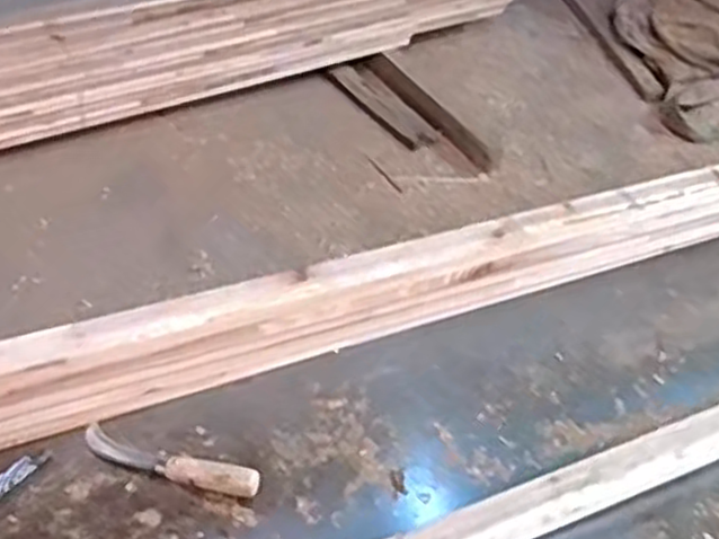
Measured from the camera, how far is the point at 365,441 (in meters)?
0.836

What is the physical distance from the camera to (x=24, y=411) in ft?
2.560

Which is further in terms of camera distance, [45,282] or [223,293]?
[45,282]

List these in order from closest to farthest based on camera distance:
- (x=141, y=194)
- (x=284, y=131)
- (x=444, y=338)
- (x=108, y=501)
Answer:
(x=108, y=501), (x=444, y=338), (x=141, y=194), (x=284, y=131)

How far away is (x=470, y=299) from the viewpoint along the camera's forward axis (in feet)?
3.188

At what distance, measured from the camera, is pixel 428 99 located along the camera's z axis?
2756mm

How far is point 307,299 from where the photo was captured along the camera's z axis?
84.9 cm

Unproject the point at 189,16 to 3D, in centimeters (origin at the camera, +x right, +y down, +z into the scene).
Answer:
(-52.3, -78.0, 263.8)

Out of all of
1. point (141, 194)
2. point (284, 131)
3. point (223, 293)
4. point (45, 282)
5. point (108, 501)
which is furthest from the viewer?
point (284, 131)

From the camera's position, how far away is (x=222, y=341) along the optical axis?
0.827m

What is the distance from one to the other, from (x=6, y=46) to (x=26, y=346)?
76.30 inches

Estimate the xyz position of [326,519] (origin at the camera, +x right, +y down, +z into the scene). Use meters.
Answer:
(-0.030, 0.224, 0.765)

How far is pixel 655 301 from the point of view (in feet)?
3.386

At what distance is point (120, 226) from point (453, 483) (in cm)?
158.2

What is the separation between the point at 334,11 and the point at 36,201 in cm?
113.3

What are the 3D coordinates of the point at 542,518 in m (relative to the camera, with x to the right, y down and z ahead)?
(0.162, 0.220, 0.760)

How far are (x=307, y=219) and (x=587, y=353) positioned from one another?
139.5 cm

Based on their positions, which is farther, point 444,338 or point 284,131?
point 284,131

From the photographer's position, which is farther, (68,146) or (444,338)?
(68,146)

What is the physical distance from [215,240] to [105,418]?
4.505 feet

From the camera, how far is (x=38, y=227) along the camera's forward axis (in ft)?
7.046

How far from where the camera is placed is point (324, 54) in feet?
9.032

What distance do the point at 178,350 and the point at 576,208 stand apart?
48.2 cm
